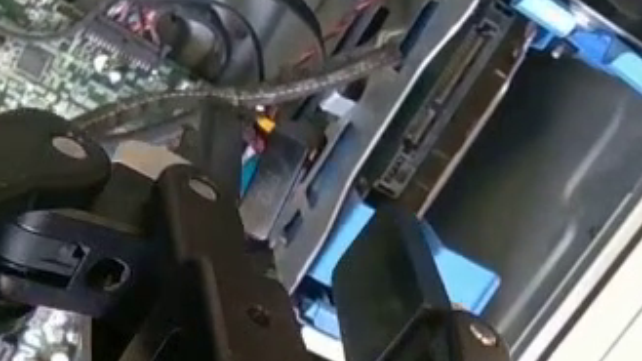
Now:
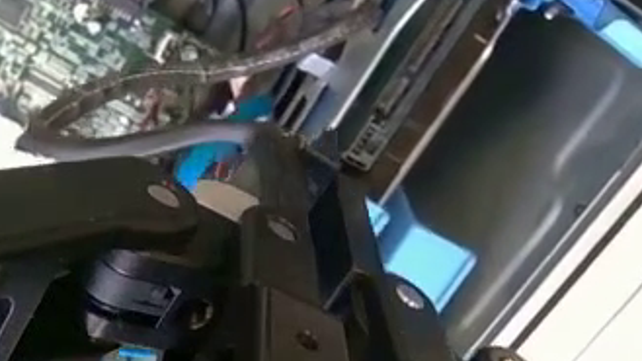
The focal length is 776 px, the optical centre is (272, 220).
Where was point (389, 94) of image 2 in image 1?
[416, 126]
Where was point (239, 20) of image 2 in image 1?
[255, 65]
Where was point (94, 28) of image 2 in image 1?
[114, 77]
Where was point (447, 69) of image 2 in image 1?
[471, 101]
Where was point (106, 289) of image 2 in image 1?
moved
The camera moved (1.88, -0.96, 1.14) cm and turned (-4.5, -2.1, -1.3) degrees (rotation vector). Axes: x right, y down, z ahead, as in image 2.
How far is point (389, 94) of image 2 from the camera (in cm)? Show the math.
Match in image 1: (416, 126)
Lens distortion: small
Without the rotation = (416, 126) rotated by (4.5, 2.1, 1.3) degrees = (451, 66)
Disparity in x = 451 − 389 = 62 px
Pixels from centre = 451 − 272 = 179 px
Depth = (focal length × move right − pixels from centre × move ahead) ÷ disparity = (776 × 1.88 − 179 × 1.14) ÷ 62 = (1458.88 − 204.06) ÷ 62 = 1254.82 ÷ 62 = 20.2 cm
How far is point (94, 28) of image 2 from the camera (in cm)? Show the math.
Match in image 1: (114, 77)
Lens distortion: small
Without the rotation = (114, 77) rotated by (4.5, 2.1, 1.3) degrees = (145, 11)
Disparity in x = 145 − 94 = 51 px
Pixels from centre = 145 − 272 = -127 px
Depth = (focal length × move right − pixels from centre × move ahead) ÷ disparity = (776 × 1.88 − (-127) × 1.14) ÷ 51 = (1458.88 − (-144.78)) ÷ 51 = 1603.66 ÷ 51 = 31.4 cm
